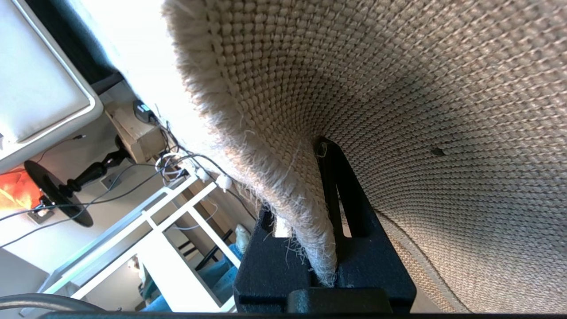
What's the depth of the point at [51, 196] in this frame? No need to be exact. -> 1475 millimetres or so.
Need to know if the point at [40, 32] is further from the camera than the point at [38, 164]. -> no
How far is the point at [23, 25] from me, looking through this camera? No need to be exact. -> Around 945 millimetres.
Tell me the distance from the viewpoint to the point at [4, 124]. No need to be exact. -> Around 1064 millimetres.
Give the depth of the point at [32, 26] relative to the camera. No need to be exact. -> 977 millimetres from the camera.
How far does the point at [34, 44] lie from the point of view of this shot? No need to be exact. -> It's roughly 959 millimetres from the lens.
